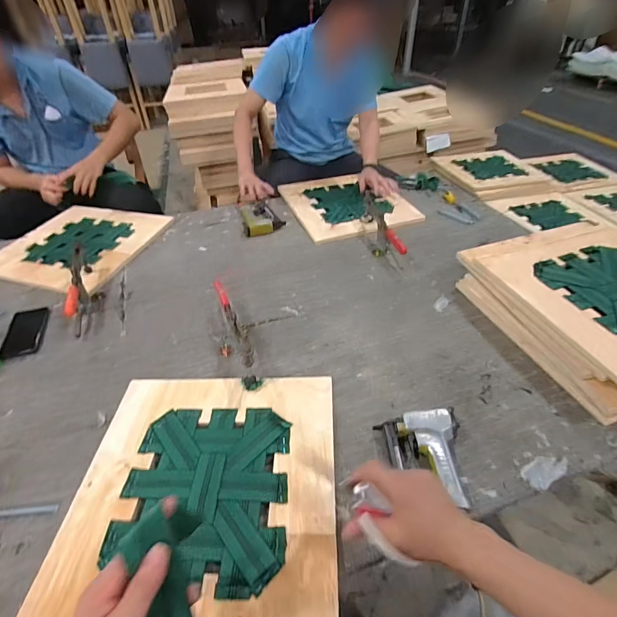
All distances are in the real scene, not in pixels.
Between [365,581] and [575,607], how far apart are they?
72.9cm

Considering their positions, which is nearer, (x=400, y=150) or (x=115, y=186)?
(x=115, y=186)

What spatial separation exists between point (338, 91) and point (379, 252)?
0.788 m

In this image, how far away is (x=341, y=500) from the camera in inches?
22.39

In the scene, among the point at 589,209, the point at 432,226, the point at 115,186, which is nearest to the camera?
the point at 432,226

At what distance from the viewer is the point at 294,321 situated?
2.952 ft

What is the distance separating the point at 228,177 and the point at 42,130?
0.922 meters

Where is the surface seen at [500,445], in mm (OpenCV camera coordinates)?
(334, 238, 648)

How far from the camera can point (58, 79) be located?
1.282 m

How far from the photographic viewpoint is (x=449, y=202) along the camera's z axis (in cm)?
133.2

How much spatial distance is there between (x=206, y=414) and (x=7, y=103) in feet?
4.443

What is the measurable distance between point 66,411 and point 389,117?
8.178 feet

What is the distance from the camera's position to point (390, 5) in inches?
52.52

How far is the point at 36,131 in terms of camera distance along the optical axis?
1.356 m

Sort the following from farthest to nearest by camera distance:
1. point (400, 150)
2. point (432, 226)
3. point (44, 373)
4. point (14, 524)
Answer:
1. point (400, 150)
2. point (432, 226)
3. point (44, 373)
4. point (14, 524)

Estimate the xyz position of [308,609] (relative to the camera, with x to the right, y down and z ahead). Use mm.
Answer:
(0, 378, 469)

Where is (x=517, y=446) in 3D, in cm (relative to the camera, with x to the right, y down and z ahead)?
(36.1, 23.9, 64.4)

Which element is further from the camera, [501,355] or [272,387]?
[501,355]

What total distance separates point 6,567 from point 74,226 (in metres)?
1.033

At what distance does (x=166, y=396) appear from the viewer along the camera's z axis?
0.721 meters

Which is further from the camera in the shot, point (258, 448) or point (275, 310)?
point (275, 310)

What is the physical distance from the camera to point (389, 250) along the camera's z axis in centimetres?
109.5

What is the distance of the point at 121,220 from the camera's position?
4.292 feet
